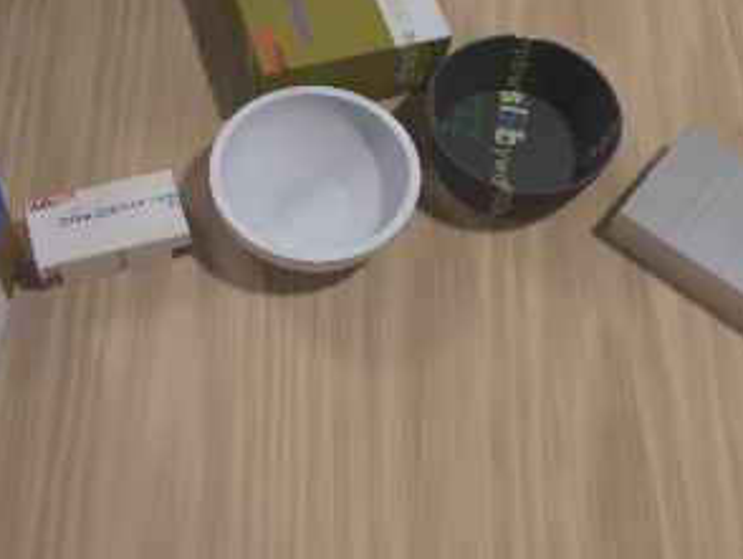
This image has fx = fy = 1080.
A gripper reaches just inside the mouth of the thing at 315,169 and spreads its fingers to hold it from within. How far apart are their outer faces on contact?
Approx. 3 in
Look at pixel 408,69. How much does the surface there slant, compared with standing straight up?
Approx. 0 deg
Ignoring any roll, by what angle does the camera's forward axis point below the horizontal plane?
Approx. 61 deg
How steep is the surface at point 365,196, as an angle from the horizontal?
Approx. 28 deg
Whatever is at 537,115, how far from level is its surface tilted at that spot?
Approx. 1 deg
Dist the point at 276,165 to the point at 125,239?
Approx. 3 in
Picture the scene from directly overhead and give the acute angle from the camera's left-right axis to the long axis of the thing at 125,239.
Approx. 19 deg
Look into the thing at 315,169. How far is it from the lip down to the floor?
Approx. 1 in
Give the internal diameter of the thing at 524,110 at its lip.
Approx. 3 in
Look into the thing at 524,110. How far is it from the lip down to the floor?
Approx. 1 in
